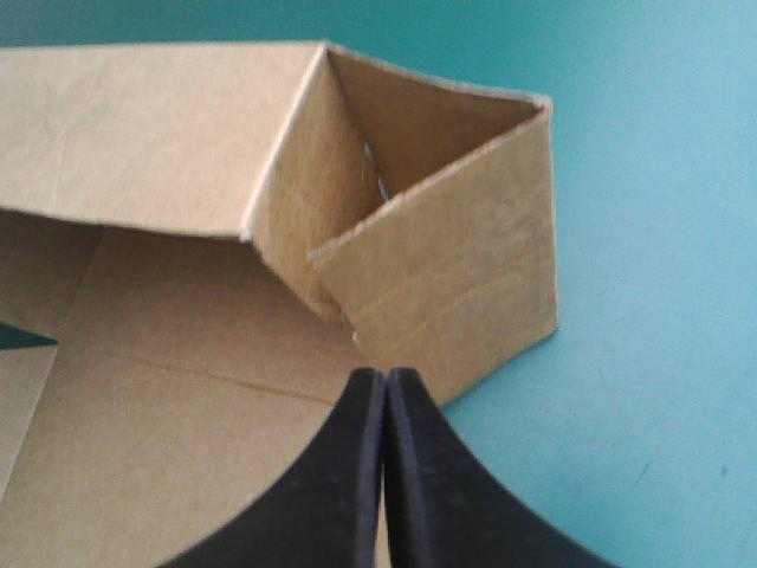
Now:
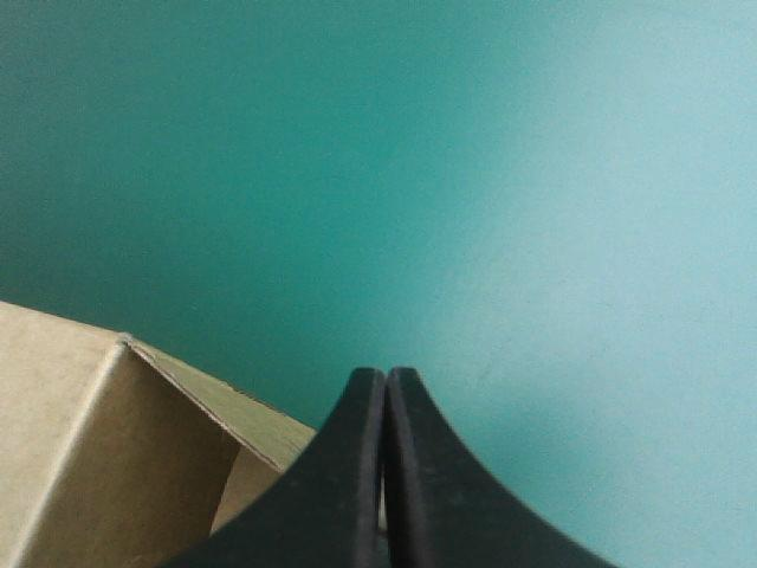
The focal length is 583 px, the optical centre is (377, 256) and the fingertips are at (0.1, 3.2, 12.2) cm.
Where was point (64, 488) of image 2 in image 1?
[292, 134]
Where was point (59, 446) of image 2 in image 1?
[293, 100]
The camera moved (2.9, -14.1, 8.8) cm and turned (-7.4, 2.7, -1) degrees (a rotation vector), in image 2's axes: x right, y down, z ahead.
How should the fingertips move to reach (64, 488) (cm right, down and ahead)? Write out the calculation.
In image 1: (292, 134)
Lens distortion: small
Without the rotation = (292, 134) rotated by (7.4, -2.7, 1) degrees = (263, 50)
Shift in y = 50 - 488 = -438 px
Pixels from centre = 50 - 256 = -206 px
Depth = (focal length * move down - pixels from centre * move ahead) / shift = (583 * (-14.1) - (-206) * 8.8) / (-438) = (-8220.3 - (-1812.8)) / (-438) = -6407.5 / (-438) = 14.6 cm
Right of the camera: about -7.7 cm
Down from the camera: about 5.7 cm
Offset = (right, down, depth) - fingertips = (-7.7, 5.7, 14.6) - (0.1, 3.2, 12.2) = (-7.8, 2.5, 2.4) cm
Between the fingers? no
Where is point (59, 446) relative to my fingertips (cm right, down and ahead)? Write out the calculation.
In image 1: (293, 100)
Lens distortion: small
Without the rotation = (293, 100) rotated by (7.4, -2.7, 1) degrees = (264, 12)
Shift in y = 12 - 446 = -434 px
Pixels from centre = 12 - 256 = -244 px
Depth = (focal length * move down - pixels from centre * move ahead) / shift = (583 * (-14.1) - (-244) * 8.8) / (-434) = (-8220.3 - (-2147.2)) / (-434) = -6073.1 / (-434) = 14.0 cm
Right of the camera: about -7.5 cm
Down from the camera: about 4.5 cm
Offset = (right, down, depth) - fingertips = (-7.5, 4.5, 14.0) - (0.1, 3.2, 12.2) = (-7.6, 1.3, 1.8) cm
Between the fingers? no
